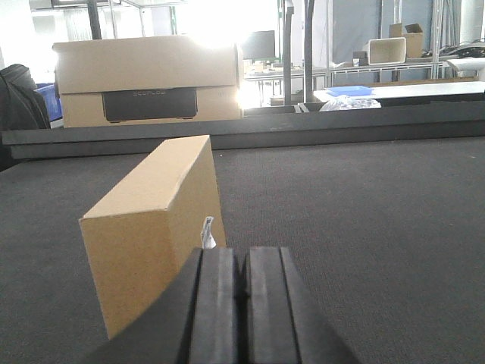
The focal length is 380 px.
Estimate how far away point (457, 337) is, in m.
0.31
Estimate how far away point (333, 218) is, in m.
0.55
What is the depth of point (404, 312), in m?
0.35
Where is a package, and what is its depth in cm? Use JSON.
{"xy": [150, 80], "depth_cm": 97.8}
